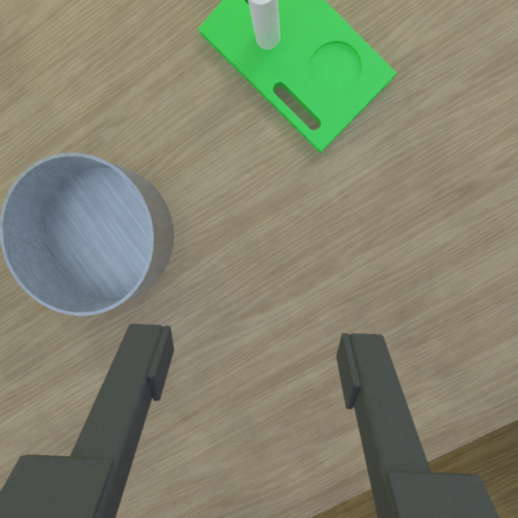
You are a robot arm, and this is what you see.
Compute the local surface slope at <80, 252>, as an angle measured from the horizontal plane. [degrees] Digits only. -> 0
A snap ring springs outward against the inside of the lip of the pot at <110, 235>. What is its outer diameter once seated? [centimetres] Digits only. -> 11
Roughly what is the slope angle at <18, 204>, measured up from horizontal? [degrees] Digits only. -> 88
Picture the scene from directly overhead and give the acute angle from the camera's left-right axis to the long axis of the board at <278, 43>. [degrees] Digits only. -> 45
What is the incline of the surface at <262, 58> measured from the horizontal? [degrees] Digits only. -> 0
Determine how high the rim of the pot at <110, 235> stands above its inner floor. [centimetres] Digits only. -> 4
